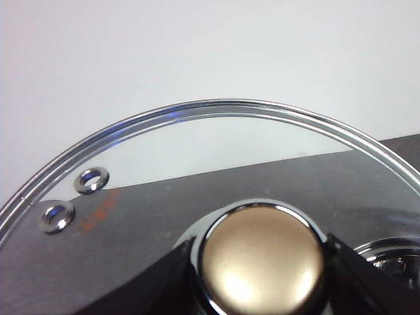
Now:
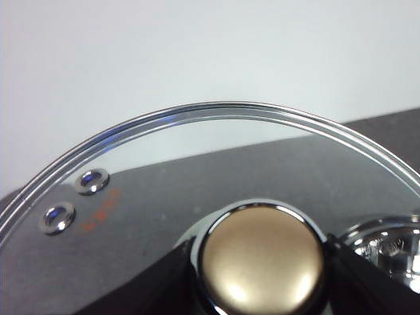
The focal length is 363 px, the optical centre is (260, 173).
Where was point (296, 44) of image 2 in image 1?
[302, 70]
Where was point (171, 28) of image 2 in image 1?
[184, 53]
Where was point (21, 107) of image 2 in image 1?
[34, 123]
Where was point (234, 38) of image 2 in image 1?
[243, 63]
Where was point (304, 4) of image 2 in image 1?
[311, 33]
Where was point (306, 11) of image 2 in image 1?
[312, 40]
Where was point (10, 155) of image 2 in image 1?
[20, 169]
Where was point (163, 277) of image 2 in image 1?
on the gripper
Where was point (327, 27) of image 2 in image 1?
[332, 55]
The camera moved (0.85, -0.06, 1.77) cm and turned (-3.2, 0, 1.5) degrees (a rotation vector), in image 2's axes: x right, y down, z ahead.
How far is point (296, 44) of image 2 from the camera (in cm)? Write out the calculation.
In image 1: (302, 70)
Lens distortion: small
Corrected for the turn = (302, 70) rotated by (3.2, 0, -1.5) degrees = (300, 47)
Disparity in x = 300 - 296 = 4 px, too small to triangulate
Estimated depth: about 74.2 cm
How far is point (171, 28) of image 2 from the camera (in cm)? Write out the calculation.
In image 1: (184, 53)
Lens distortion: small
Corrected for the turn = (184, 53) rotated by (3.2, 0, -1.5) degrees = (179, 32)
Disparity in x = 179 - 171 = 8 px, too small to triangulate
Estimated depth: about 69.4 cm
